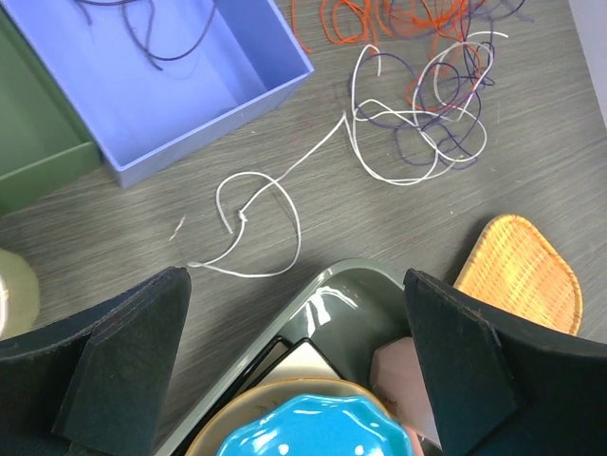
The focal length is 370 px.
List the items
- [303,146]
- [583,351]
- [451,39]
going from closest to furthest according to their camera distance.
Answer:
1. [583,351]
2. [303,146]
3. [451,39]

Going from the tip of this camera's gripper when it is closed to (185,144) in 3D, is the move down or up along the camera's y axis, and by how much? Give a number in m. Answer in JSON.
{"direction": "up", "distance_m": 0.081}

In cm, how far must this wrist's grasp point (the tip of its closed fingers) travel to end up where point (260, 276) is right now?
19.4

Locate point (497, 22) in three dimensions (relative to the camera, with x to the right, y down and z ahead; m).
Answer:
(0.265, -0.285, 0.506)

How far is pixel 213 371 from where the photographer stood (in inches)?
12.36

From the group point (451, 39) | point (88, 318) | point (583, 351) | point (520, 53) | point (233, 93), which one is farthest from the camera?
point (520, 53)

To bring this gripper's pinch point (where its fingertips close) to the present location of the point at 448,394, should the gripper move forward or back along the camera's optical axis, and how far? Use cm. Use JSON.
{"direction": "back", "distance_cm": 4.3}

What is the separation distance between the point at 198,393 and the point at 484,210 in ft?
1.259

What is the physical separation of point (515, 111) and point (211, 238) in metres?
0.446

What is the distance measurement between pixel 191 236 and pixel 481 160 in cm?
36.6

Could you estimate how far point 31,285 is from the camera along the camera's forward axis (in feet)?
0.793

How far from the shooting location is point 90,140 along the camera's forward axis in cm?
24.9

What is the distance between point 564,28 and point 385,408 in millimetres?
621

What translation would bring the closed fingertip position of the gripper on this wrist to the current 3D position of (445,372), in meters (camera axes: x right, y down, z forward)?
(0.044, 0.023, -0.042)

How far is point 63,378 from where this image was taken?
7.0cm

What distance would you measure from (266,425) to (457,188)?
1.118 feet

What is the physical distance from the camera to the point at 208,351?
1.030ft

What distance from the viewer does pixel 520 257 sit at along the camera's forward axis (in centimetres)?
46.4

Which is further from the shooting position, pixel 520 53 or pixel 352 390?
pixel 520 53

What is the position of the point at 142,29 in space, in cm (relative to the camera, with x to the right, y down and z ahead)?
(-13.7, -17.0, 31.3)

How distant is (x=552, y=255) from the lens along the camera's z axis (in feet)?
1.545

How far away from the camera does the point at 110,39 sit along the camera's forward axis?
302 millimetres

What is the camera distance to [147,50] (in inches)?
12.28

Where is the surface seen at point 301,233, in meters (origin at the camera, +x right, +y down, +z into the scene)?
(-0.003, 0.003, 0.359)

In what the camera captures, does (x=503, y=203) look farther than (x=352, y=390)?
Yes

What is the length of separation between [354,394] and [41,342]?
0.262m

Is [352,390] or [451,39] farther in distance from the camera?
[451,39]
